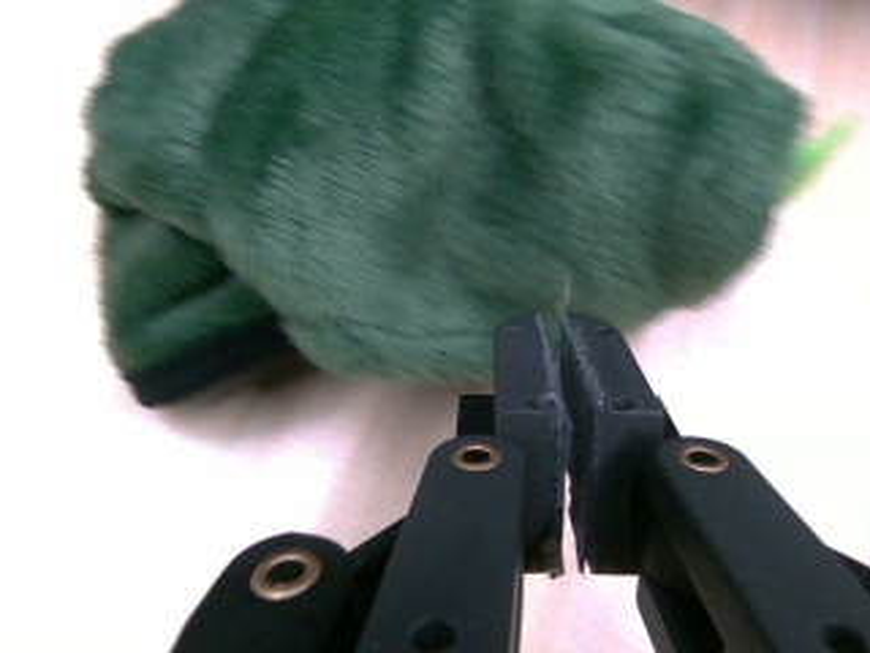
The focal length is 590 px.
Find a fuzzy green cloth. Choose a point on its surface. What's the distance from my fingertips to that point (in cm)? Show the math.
Where the fingertips would meet: pixel (550, 366), depth ≈ 11.4 cm
Fuzzy green cloth: pixel (392, 170), depth ≈ 10.7 cm
Ahead = object depth − fingertip depth = 10.7 − 11.4 = -0.7 cm
Right of the fingertips ≈ -2.9 cm
Down from the fingertips ≈ -3.6 cm
Distance = √(ahead² + right² + down²) = √((-0.7)² + (-2.9)² + (-3.6)²) = 4.7 cm
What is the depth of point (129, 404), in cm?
13.8
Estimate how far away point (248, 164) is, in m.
0.106
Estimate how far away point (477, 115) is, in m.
0.106
